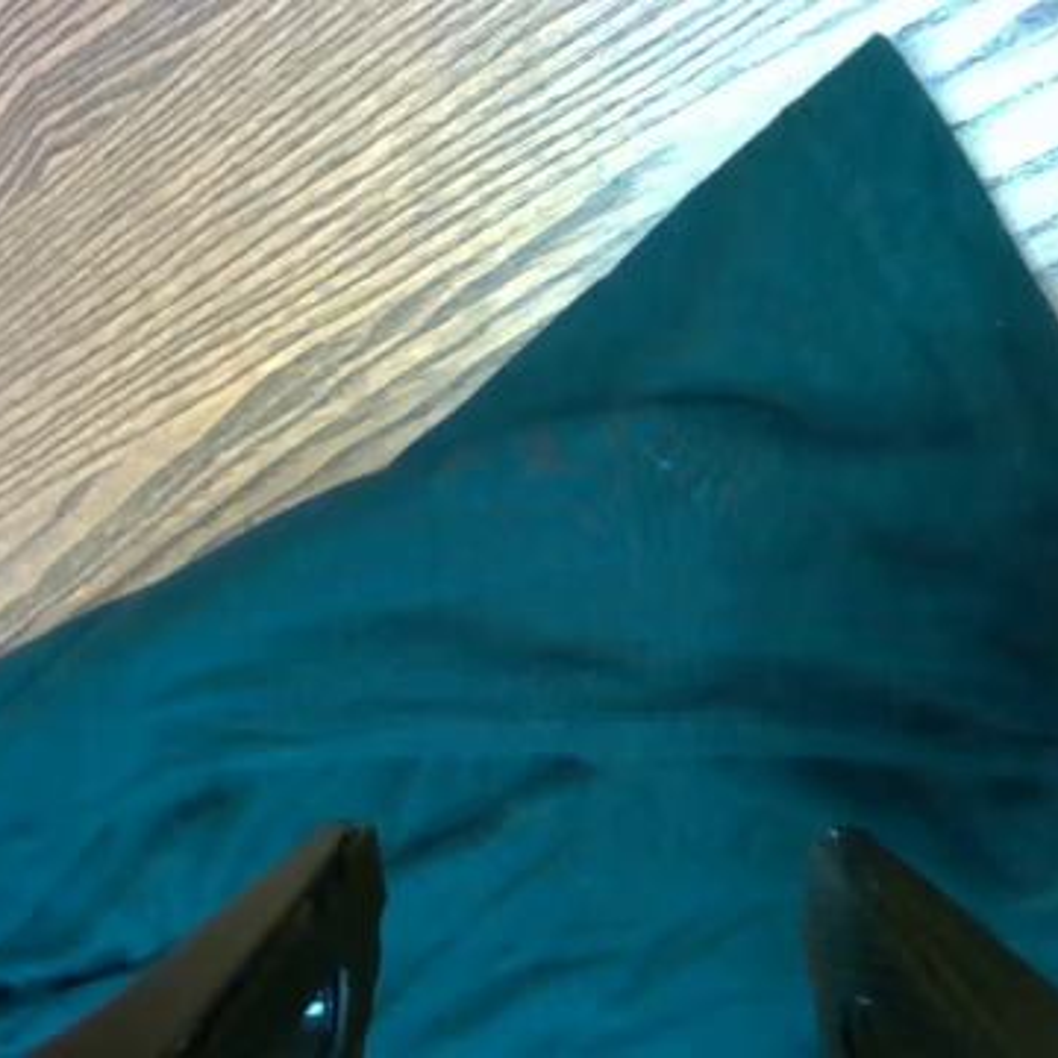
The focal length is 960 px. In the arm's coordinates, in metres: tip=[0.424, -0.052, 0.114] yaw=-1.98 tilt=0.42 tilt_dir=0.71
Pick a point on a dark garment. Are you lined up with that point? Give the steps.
Dark garment: pixel (724, 606)
Spot straight below the gripper: (800, 564)
Gap right in the image ~ -0.016 m
Gap up in the image ~ -0.011 m
Image right, in the arm's axes = (cos(yaw), sin(yaw)) = (cos(-1.98), sin(-1.98)) = (-0.398, -0.917)
Image up, in the arm's axes = (-sin(yaw), cos(yaw)) = (0.917, -0.398)
Move = gap right * image right + gap up * image up = -0.016 * (-0.398, -0.917) + (-0.011) * (0.917, -0.398) = (-0.004, 0.019) m
Goal = tip + move = (0.424, -0.052) + (-0.004, 0.019) = (0.420, -0.033) m
Length of the move = sqrt((-0.004)**2 + 0.019**2) = 0.019 m
Lined up (within 0.02 m)? 0.019 < 0.02, so yes
